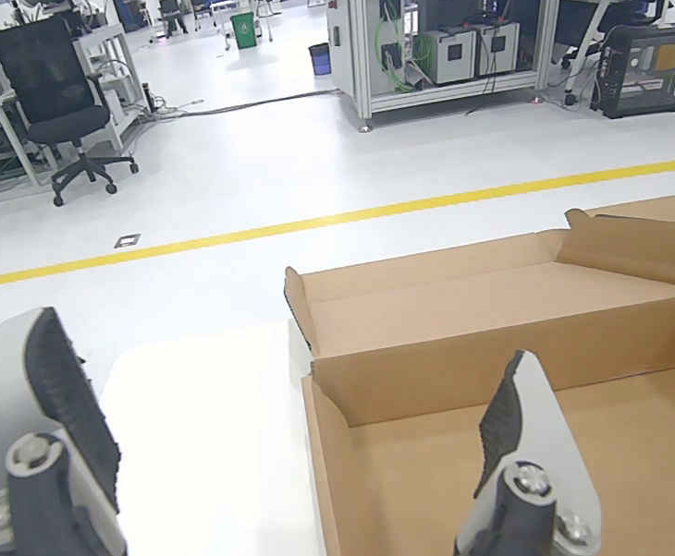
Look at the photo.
The distance between the lens and the spot at x=140, y=99 is 4.23m.
The distance between the lens and the spot at x=325, y=104 is 3.63m.
The distance between the lens and the spot at x=475, y=28 is 2.94m.
The distance between the lens and the spot at x=271, y=253 is 1.98m.
The distance between the lens and the spot at x=252, y=54 is 5.64m.
The distance between the lens and the spot at x=562, y=286 is 0.42m.
Relative to the camera, the spot at x=374, y=90 sits at a depth of 3.14m.
